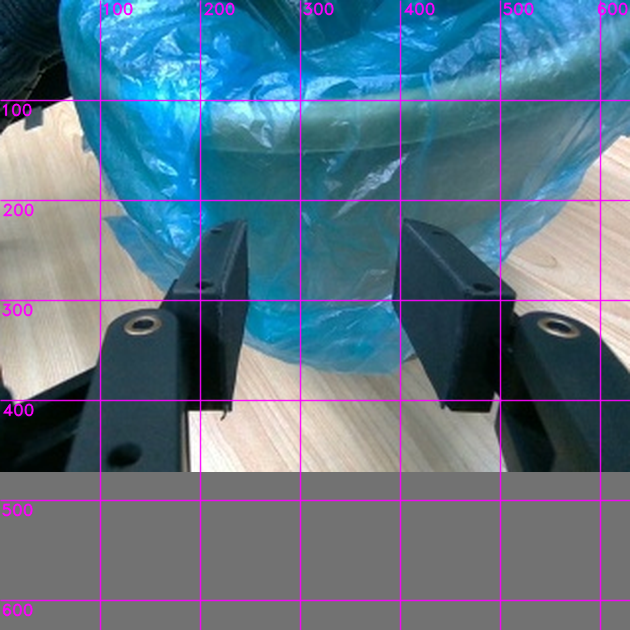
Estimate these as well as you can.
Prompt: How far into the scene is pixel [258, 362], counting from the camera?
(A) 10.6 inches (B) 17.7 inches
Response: A

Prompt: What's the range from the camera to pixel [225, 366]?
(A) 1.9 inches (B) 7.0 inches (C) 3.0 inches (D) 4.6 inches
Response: C

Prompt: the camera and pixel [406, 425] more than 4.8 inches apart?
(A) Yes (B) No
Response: A

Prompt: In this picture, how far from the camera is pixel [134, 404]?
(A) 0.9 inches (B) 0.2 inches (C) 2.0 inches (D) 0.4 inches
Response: C

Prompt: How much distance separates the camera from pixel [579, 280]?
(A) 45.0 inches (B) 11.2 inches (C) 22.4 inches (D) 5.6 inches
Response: B

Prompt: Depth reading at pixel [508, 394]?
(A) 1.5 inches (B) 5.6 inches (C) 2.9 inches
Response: C

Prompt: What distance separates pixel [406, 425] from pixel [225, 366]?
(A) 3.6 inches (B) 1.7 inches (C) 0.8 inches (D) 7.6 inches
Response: D

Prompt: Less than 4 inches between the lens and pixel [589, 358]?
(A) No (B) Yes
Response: B

